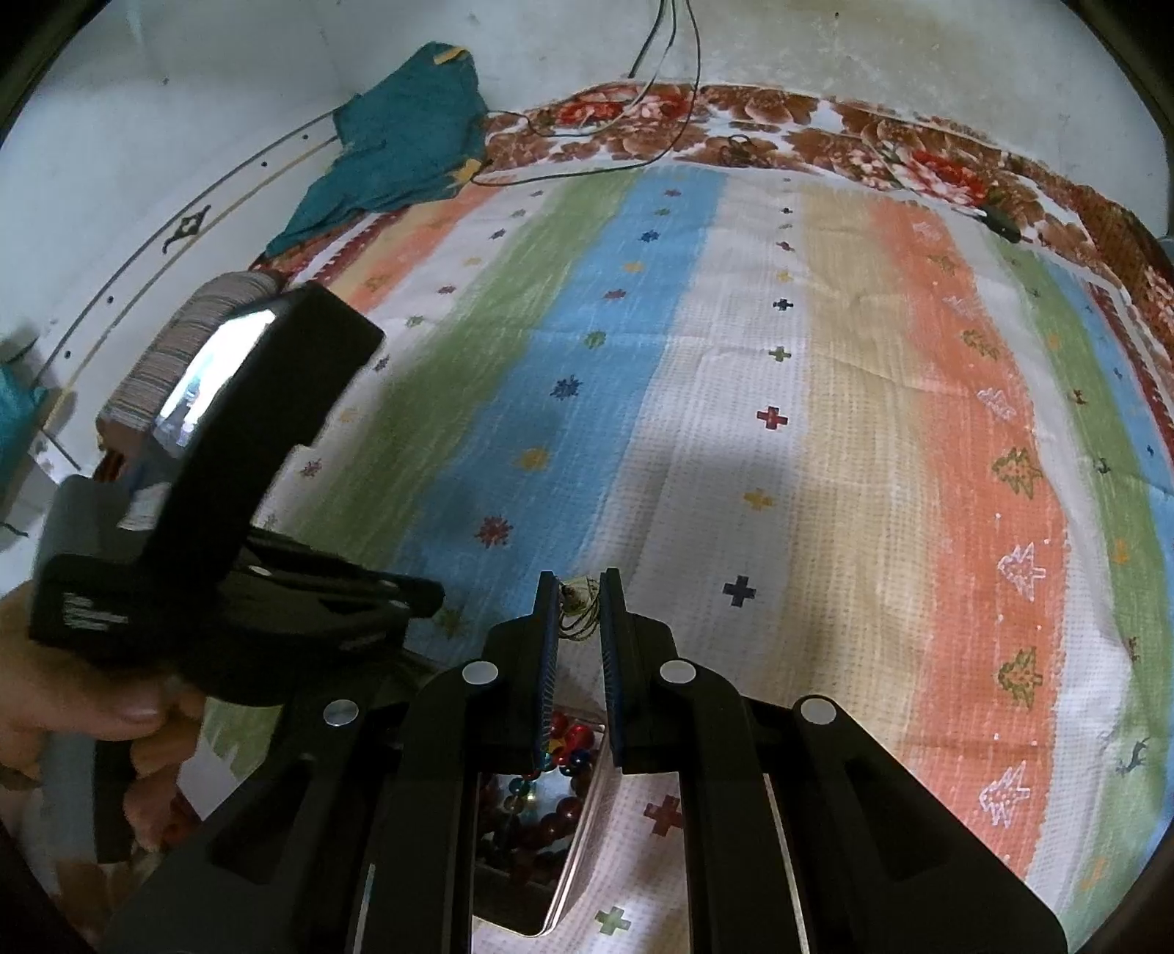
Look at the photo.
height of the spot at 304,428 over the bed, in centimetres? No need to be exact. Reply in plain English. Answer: It's 16 cm up.
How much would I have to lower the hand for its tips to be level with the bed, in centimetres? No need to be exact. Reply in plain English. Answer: The tips are 9 cm up.
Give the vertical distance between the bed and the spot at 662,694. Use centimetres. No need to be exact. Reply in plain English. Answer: Its height is 13 cm.
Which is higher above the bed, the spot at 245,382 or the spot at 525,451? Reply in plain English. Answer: It's the spot at 245,382.
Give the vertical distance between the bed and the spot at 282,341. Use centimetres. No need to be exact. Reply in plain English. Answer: It's 18 cm up.
